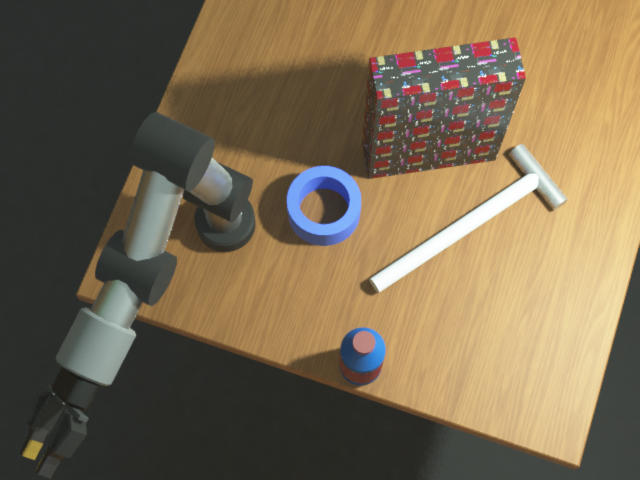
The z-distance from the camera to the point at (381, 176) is 172 cm.
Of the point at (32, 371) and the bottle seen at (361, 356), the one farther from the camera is the point at (32, 371).
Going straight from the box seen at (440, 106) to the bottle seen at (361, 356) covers 35 cm.
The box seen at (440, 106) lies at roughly 152 cm from the camera.
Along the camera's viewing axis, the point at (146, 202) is 130 cm out.
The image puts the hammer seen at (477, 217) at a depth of 168 cm.
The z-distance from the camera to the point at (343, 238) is 168 cm.
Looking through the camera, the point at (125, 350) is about 134 cm away.
